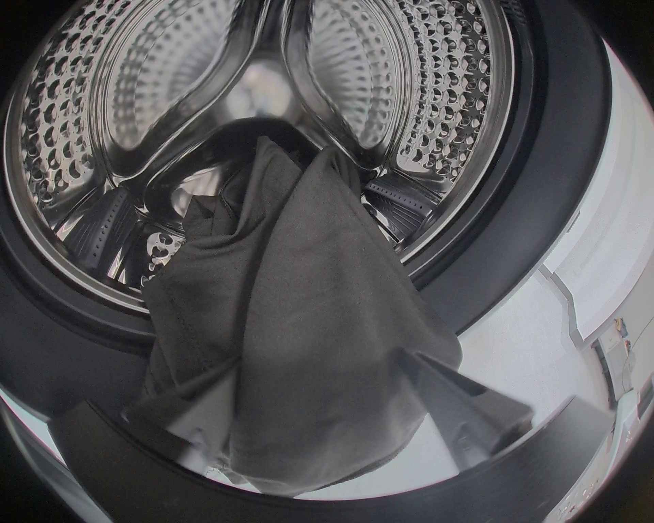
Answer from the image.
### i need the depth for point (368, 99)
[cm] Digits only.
23.3

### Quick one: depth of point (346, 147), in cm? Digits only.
26.0

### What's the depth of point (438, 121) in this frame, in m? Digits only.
0.189

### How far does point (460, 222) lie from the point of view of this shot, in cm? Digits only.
11.4

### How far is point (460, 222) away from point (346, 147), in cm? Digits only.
22.5

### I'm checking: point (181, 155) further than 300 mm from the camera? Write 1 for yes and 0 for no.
0

